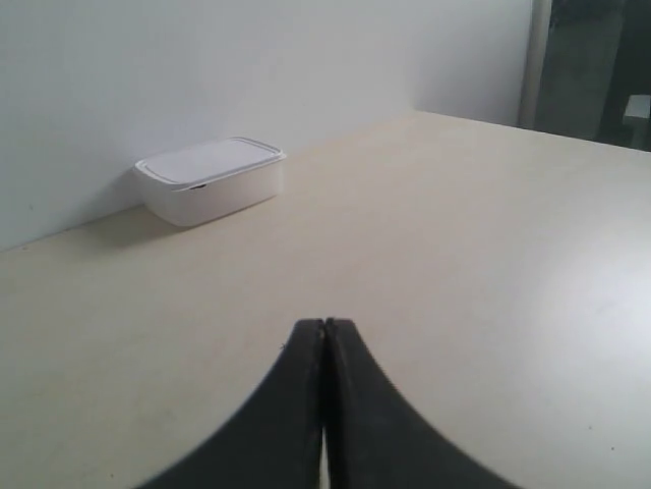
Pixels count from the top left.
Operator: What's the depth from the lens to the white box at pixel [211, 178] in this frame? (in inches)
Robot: 24.8 inches
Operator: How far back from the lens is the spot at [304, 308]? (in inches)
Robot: 19.0 inches
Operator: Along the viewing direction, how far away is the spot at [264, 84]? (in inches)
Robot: 31.7 inches
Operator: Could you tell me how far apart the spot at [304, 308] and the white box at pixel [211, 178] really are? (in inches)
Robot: 9.2 inches
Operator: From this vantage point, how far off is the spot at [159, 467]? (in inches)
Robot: 13.2 inches
